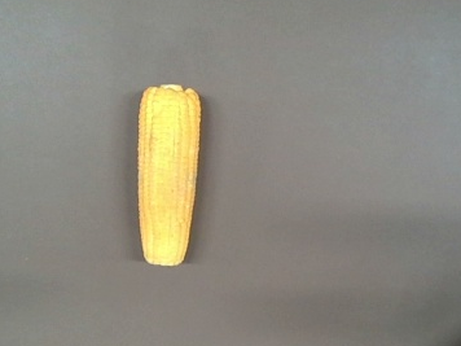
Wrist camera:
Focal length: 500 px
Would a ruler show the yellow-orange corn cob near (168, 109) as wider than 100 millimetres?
No
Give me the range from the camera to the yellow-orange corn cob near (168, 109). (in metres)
0.401 metres
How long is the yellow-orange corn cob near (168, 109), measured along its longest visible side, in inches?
6.0 inches
